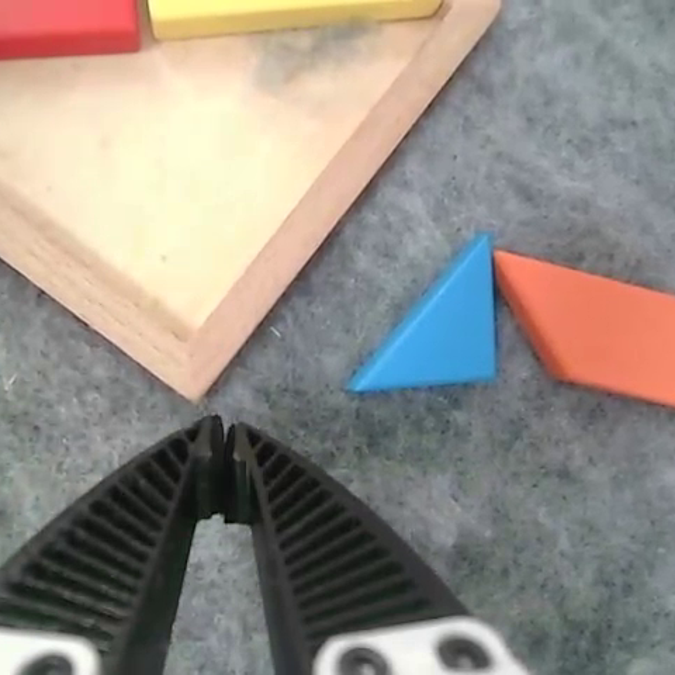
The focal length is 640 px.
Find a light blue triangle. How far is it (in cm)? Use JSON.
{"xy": [442, 331], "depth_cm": 14.8}
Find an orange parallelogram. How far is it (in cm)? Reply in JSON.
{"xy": [602, 331], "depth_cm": 15.0}
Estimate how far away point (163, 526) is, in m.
0.094
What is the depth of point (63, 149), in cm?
14.9
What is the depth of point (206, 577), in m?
0.148
